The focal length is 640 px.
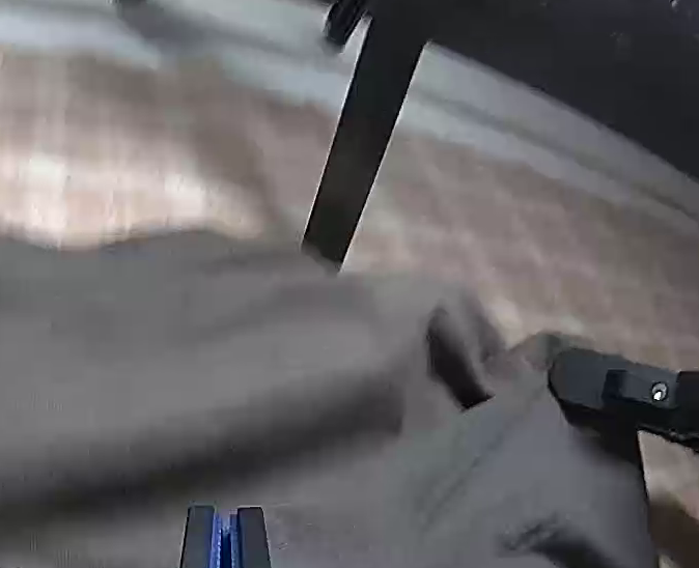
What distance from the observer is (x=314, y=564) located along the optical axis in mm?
136

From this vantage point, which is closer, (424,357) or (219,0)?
(424,357)

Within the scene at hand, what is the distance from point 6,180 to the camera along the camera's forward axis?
16.6cm

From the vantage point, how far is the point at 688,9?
0.397 m

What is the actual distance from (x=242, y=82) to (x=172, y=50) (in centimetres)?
3.3

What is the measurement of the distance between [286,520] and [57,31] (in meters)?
0.207

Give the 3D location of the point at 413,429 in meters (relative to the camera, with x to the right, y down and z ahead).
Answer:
(0.019, 0.041, 0.177)

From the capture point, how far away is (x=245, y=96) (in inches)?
10.03

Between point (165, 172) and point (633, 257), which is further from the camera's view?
point (633, 257)

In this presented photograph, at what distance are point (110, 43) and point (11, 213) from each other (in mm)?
110

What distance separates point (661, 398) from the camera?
8.34 inches

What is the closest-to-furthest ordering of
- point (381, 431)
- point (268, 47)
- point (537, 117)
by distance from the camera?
point (381, 431), point (268, 47), point (537, 117)

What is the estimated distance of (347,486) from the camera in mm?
154

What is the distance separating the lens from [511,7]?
372 mm

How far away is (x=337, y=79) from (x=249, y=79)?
5.5 centimetres

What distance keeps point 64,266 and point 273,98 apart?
0.142m

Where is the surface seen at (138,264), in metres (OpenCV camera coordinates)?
(-0.055, -0.006, 0.160)

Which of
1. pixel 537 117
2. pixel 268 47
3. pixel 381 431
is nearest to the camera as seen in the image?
pixel 381 431

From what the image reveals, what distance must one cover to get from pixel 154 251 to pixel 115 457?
65mm

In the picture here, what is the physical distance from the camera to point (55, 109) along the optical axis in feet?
0.642

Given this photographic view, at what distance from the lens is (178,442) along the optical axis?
5.06 inches

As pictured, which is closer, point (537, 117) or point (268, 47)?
point (268, 47)

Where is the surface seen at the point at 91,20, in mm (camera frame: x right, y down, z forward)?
(-104, -116, 240)
